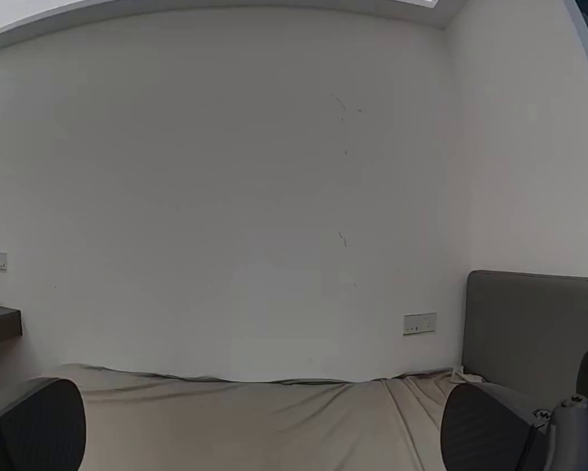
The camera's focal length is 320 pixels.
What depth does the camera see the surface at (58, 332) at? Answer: ~1234 mm.
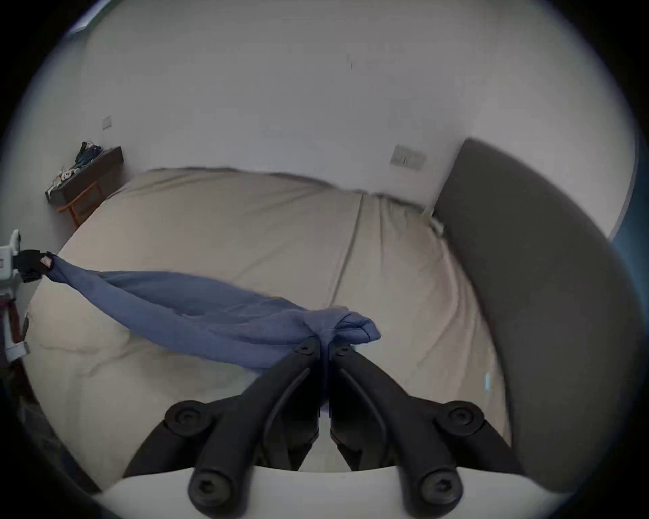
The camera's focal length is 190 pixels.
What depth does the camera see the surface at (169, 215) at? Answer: ~598 mm.
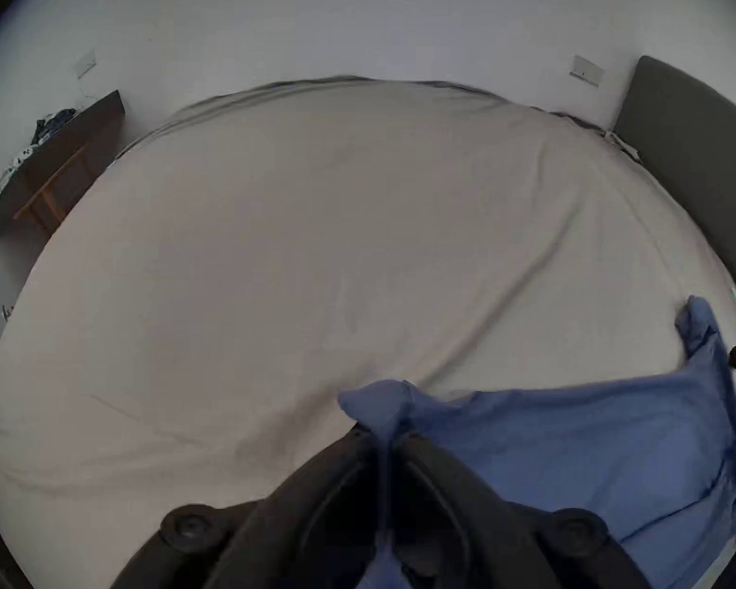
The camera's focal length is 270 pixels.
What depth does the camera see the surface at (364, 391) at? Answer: ~169 mm.
